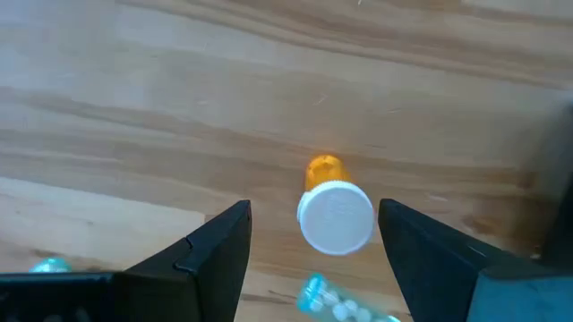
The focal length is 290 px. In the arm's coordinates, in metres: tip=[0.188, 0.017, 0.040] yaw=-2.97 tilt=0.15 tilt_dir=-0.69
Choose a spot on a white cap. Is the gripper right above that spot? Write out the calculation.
White cap: pixel (333, 213)
Spot straight below the gripper: (320, 211)
Error right in the picture ≈ 0.005 m
Error up in the picture ≈ 0.001 m
Picture right, in the arm's axes = (cos(yaw), sin(yaw)) = (cos(-2.97), sin(-2.97)) = (-0.985, -0.171)
Picture up, in the arm's axes = (-sin(yaw), cos(yaw)) = (0.171, -0.985)
Move = error right × picture right + error up × picture up = 0.005 × (-0.985, -0.171) + 0.001 × (0.171, -0.985) = (-0.005, -0.002) m
Target = tip + move = (0.188, 0.017) + (-0.005, -0.002) = (0.183, 0.015) m
Distance to move = √((-0.005)² + (-0.002)²) = 0.005 m
Lined up (within 0.02 m)? 0.005 < 0.02, so yes
